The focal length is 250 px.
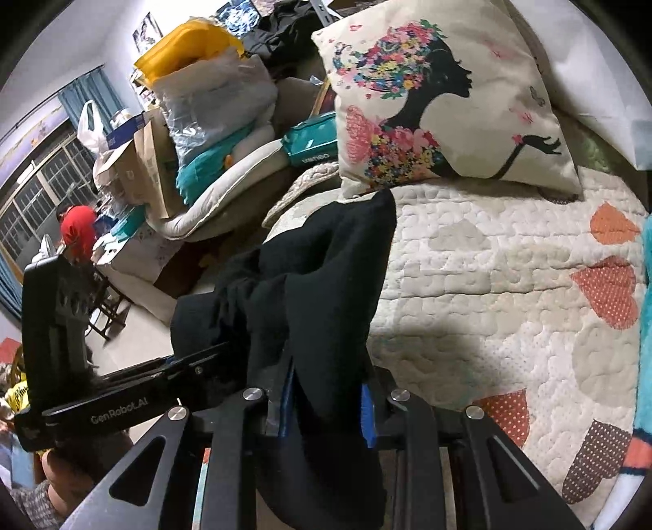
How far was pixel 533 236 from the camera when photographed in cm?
19.9

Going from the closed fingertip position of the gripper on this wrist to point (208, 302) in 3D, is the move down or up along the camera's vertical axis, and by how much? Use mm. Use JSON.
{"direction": "up", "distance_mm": 20}

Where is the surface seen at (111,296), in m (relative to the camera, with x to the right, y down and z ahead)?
(-1.780, 0.135, 1.558)

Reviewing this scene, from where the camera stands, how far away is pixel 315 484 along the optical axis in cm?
8.4

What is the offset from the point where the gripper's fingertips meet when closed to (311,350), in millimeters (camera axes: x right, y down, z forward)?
(-6, -9, -31)

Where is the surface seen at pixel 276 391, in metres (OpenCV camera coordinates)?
(-0.016, 0.038, 0.079)

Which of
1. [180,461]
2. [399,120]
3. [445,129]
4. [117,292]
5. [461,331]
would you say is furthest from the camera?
[117,292]

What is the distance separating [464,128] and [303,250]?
249mm

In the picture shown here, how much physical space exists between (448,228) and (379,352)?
0.547 ft

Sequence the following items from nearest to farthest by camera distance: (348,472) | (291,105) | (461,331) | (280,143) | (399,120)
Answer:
(348,472)
(461,331)
(399,120)
(280,143)
(291,105)

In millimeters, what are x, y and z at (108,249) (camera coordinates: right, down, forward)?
(-1189, -172, 1010)

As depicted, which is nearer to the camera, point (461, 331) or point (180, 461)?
point (180, 461)

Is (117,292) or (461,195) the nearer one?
(461,195)

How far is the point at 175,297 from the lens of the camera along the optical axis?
3.555 ft

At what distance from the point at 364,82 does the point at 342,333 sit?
357 mm

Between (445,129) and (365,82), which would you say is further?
(365,82)

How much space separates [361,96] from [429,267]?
0.255 m

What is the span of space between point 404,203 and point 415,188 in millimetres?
29

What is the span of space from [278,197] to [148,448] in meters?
0.525

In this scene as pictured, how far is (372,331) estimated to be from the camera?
0.778 ft

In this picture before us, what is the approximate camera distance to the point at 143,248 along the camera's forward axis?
92.7 centimetres

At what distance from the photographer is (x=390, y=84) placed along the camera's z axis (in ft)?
0.814

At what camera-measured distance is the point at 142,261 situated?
0.930 m

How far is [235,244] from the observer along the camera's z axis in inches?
48.04

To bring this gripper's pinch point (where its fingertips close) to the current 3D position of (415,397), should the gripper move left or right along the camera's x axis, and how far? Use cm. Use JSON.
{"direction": "right", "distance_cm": 3.1}

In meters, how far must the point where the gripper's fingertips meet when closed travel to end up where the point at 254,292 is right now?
0.062

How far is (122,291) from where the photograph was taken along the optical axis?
4.381 feet
